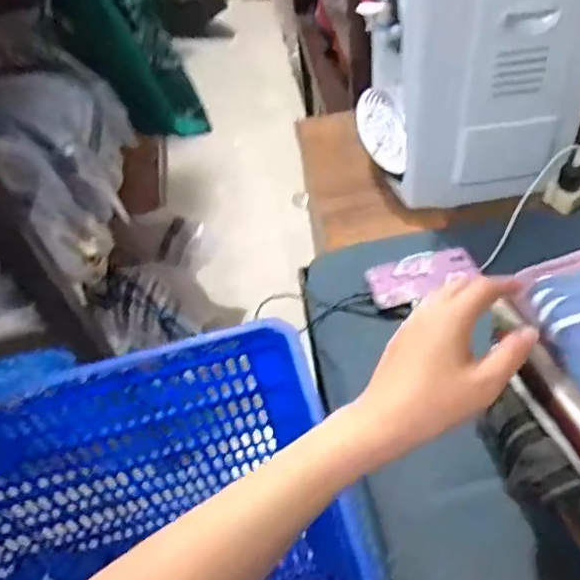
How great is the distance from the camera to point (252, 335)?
658mm

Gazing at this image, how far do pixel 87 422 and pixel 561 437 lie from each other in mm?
519

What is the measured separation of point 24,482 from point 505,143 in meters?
0.813

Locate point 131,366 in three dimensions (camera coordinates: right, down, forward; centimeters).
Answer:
(-16.6, 8.3, 65.0)

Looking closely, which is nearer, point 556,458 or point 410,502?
point 556,458

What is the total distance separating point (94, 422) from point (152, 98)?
32.25 inches

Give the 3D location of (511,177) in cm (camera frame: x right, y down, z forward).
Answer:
(36.1, -18.3, 90.3)

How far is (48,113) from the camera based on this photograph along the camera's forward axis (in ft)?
3.807

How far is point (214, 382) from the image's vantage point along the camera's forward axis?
70.5cm

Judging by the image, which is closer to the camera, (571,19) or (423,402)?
(423,402)

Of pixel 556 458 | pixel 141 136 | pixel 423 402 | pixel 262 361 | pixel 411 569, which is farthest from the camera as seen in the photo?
pixel 141 136

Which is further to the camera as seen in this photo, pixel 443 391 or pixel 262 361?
pixel 262 361

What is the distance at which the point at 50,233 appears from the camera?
1.098m

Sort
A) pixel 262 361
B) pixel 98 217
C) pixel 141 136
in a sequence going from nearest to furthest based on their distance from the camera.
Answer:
pixel 262 361, pixel 98 217, pixel 141 136

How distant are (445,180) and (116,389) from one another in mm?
575

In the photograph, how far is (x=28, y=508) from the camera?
31.05 inches

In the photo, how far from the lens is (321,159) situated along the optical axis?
1128 millimetres

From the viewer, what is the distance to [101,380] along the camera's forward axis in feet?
2.127

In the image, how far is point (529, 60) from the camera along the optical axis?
31.19 inches

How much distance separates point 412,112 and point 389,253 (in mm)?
215

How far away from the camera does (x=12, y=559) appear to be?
87.9cm

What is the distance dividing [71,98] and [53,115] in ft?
0.255

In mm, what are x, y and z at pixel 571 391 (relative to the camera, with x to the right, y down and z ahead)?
(218, 79, 419)
